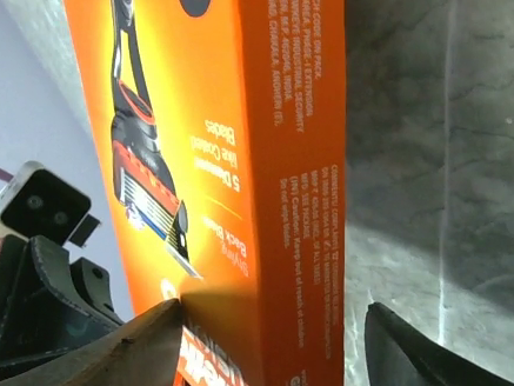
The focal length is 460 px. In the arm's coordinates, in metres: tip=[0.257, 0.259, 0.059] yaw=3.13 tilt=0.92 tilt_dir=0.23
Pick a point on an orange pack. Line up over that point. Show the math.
Orange pack: pixel (212, 73)
Going straight down, the gripper lands at: (380, 232)
Gap right in the image ~ -0.018 m
Gap up in the image ~ 0.080 m
Image right, in the arm's axes = (cos(yaw), sin(yaw)) = (cos(3.13), sin(3.13)) = (-1.000, 0.012)
Image up, in the arm's axes = (-sin(yaw), cos(yaw)) = (-0.012, -1.000)
Move = gap right * image right + gap up * image up = -0.018 * (-1.000, 0.012) + 0.080 * (-0.012, -1.000) = (0.017, -0.080) m
New position = tip + move = (0.257, 0.259) + (0.017, -0.080) = (0.274, 0.179) m
Distance to move = sqrt(0.017**2 + (-0.080)**2) = 0.082 m
Lined up before moving (within 0.02 m)? 0.082 >= 0.02, so no
